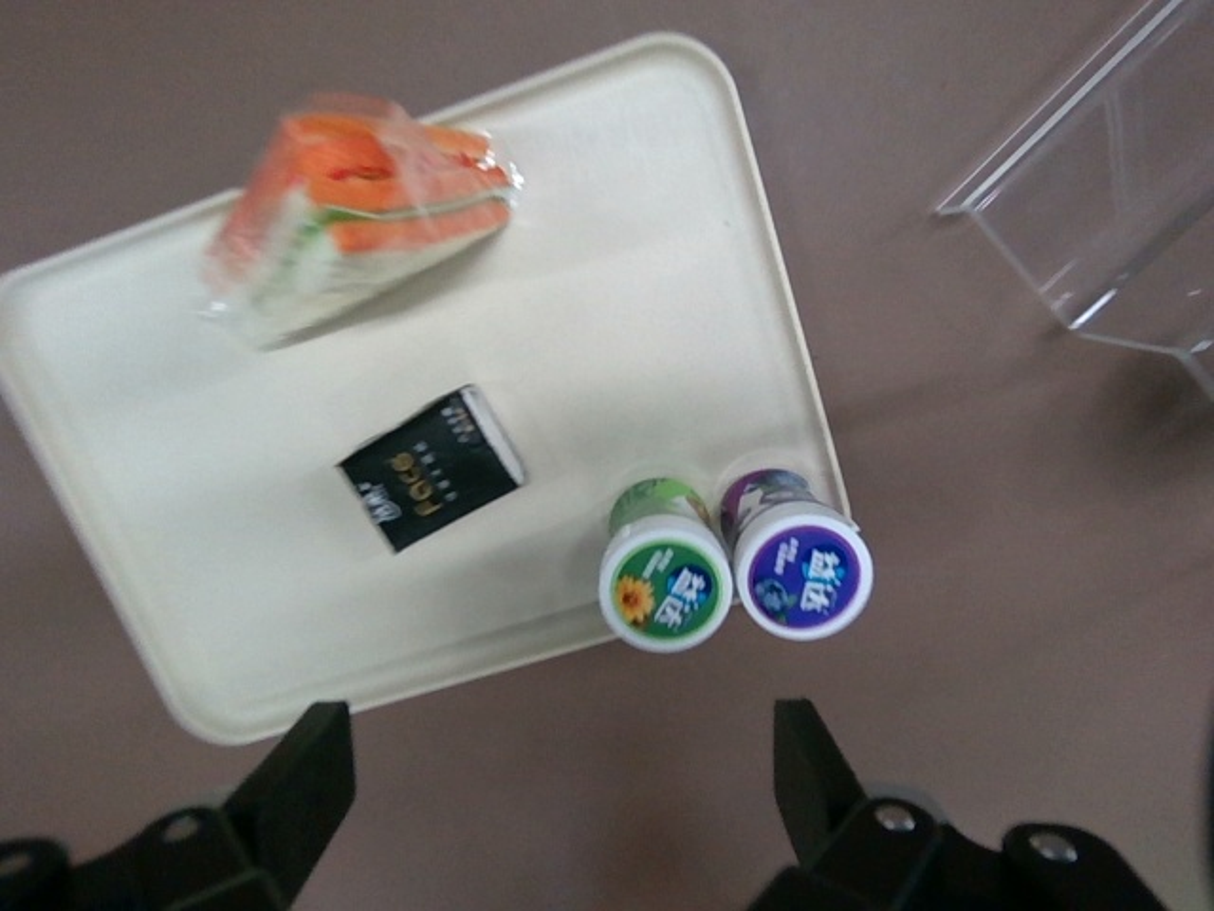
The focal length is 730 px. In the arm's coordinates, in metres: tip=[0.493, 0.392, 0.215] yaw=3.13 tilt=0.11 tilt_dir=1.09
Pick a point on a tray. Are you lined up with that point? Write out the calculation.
Tray: pixel (173, 629)
Going straight down, the gripper lands at: (619, 460)
Gap right in the image ≈ -0.254 m
Gap up in the image ≈ -0.095 m
Image right, in the arm's axes = (cos(yaw), sin(yaw)) = (cos(3.13), sin(3.13)) = (-1.000, 0.012)
Image up, in the arm's axes = (-sin(yaw), cos(yaw)) = (-0.012, -1.000)
Move = gap right × image right + gap up × image up = -0.254 × (-1.000, 0.012) + (-0.095) × (-0.012, -1.000) = (0.255, 0.092) m
New position = tip + move = (0.493, 0.392) + (0.255, 0.092) = (0.748, 0.484) m
Distance to move = √(0.255² + 0.092²) = 0.271 m
Lined up (within 0.02 m)? 0.271 ≥ 0.02, so no
